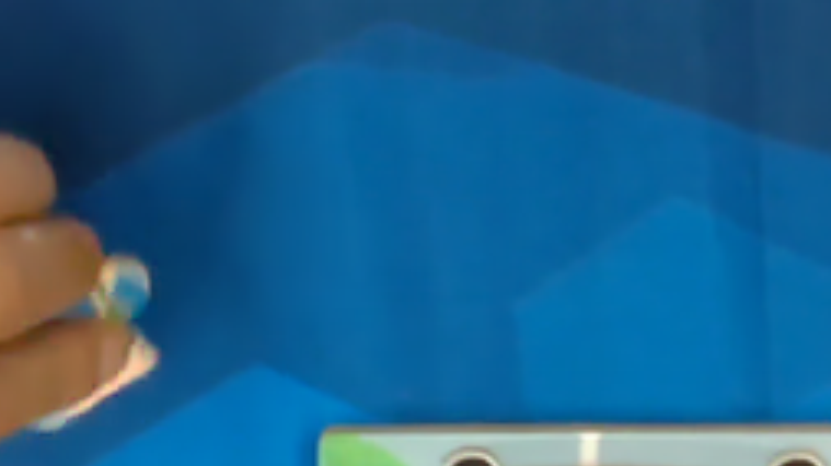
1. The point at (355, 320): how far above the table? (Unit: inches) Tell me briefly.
Its height is 0.0 inches.
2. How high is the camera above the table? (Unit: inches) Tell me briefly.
It's 12.4 inches up.
